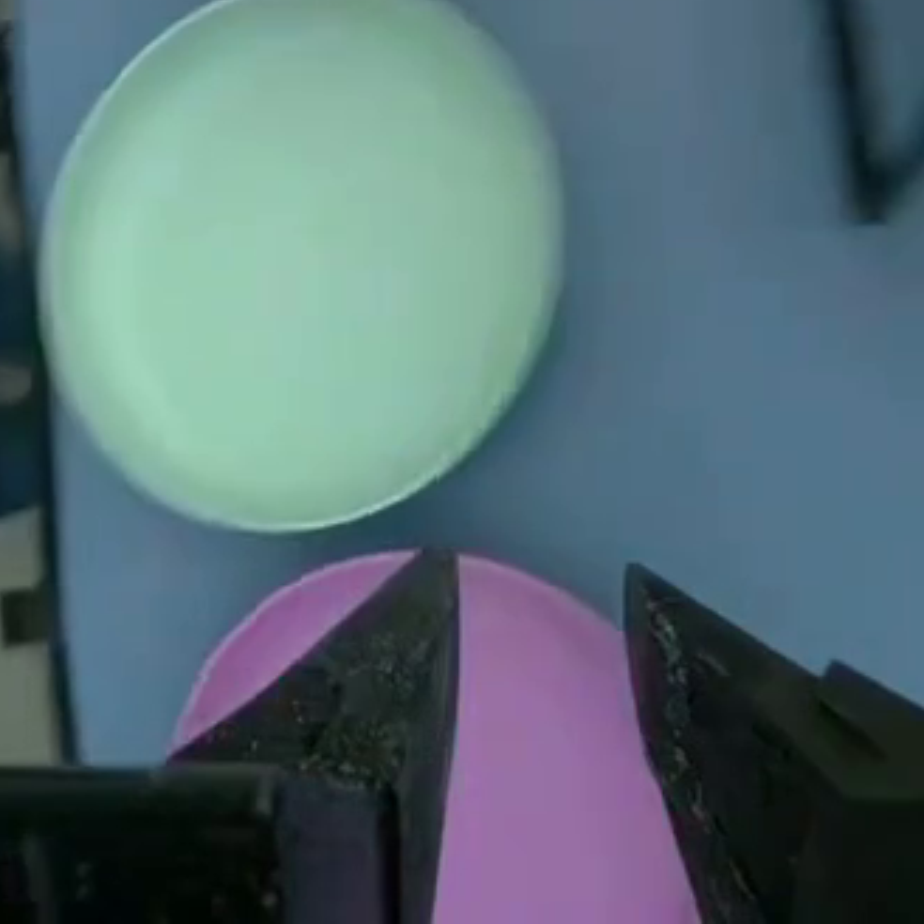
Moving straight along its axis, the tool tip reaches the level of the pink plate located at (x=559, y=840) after 157 millimetres.
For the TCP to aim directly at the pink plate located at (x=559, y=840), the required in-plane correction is 32 millimetres right and 199 millimetres down.
